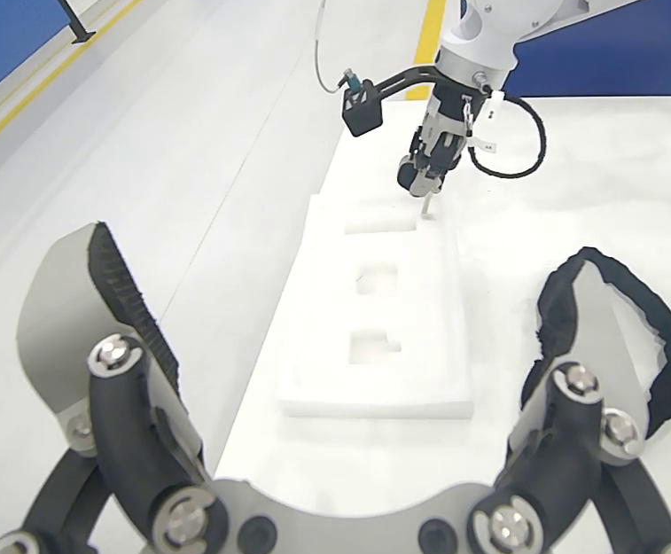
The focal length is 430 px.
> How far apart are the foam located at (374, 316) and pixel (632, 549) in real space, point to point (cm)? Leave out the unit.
42
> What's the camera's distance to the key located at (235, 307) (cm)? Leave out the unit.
Not in this picture
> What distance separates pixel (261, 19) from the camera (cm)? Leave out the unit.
245
